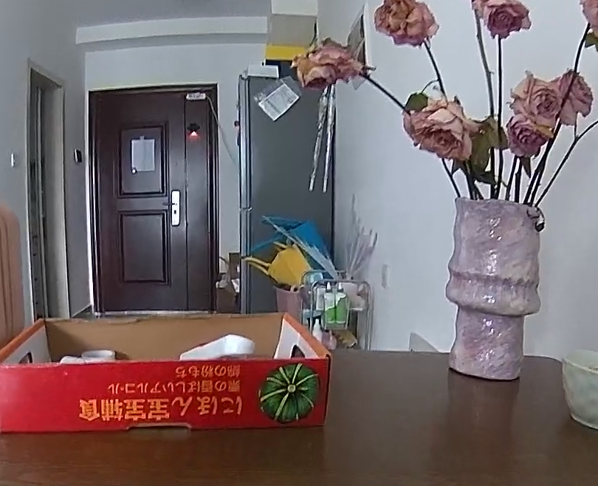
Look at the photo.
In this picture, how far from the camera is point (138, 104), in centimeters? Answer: Point (138, 104) sits about 486.0 centimeters away.
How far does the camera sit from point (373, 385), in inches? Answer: I'd say 25.9 inches.
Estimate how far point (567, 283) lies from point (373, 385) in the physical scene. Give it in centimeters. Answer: About 45.2 centimeters apart.
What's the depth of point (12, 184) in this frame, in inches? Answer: The depth is 126.5 inches.
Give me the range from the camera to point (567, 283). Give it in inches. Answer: I'd say 34.5 inches.
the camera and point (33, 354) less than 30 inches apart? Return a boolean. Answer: true
